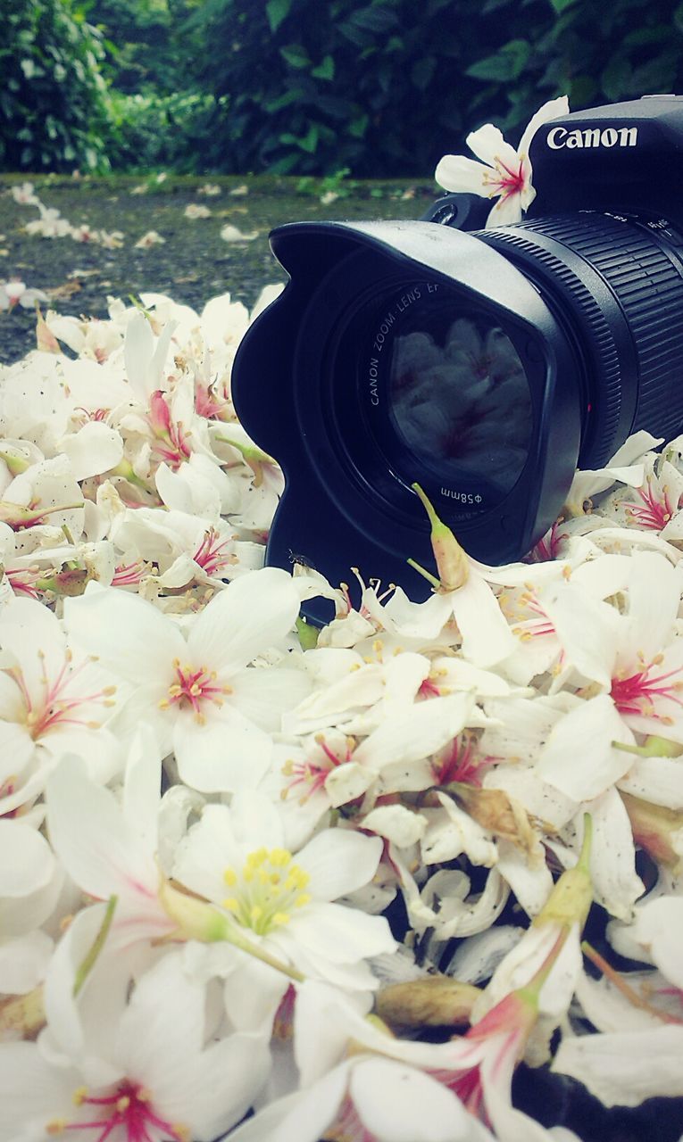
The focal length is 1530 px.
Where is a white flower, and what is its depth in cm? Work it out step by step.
Pixel: (200, 673)
Endpoints: (86, 592), (278, 728)
Span in pixels = √((278 - 86)² + (728 - 592)²) = 235 px
Actual span ≈ 4.4 cm
Depth = focal length · actual span / span in pixels = 1530 · 4.4 / 235 = 28.6 cm
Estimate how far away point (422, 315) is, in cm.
34.3
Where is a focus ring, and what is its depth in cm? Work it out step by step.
Pixel: (583, 323)
Endpoints: (535, 220), (626, 435)
Span in pixels = √((626 - 535)² + (435 - 220)²) = 233 px
Actual span ≈ 5.0 cm
Depth = focal length · actual span / span in pixels = 1530 · 5.0 / 233 = 32.8 cm
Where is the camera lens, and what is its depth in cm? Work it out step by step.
Pixel: (430, 398)
Endpoints: (378, 284), (481, 512)
Span in pixels = √((481 - 378)² + (512 - 284)²) = 250 px
Actual span ≈ 5.7 cm
Depth = focal length · actual span / span in pixels = 1530 · 5.7 / 250 = 34.9 cm
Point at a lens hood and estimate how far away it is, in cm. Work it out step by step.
Pixel: (356, 400)
Endpoints: (367, 225), (425, 595)
Span in pixels = √((425 - 367)² + (595 - 225)²) = 375 px
Actual span ≈ 8.5 cm
Depth = focal length · actual span / span in pixels = 1530 · 8.5 / 375 = 34.7 cm
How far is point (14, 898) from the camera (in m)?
0.25
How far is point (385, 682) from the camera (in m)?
0.28
